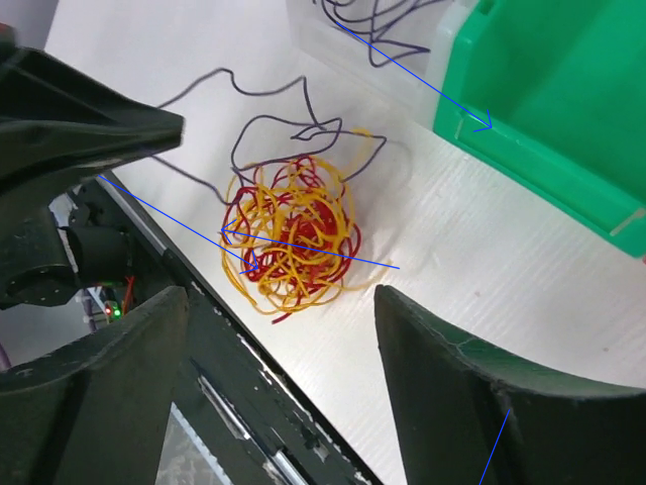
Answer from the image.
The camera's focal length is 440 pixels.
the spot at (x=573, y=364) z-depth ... 0.259 m
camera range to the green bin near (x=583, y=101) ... 0.248 m
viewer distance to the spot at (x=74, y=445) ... 0.066 m
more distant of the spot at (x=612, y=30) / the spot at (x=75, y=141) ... the spot at (x=612, y=30)
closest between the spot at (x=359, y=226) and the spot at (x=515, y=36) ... the spot at (x=515, y=36)
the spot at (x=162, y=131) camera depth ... 0.210 m
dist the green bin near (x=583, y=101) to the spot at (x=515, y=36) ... 0.055 m
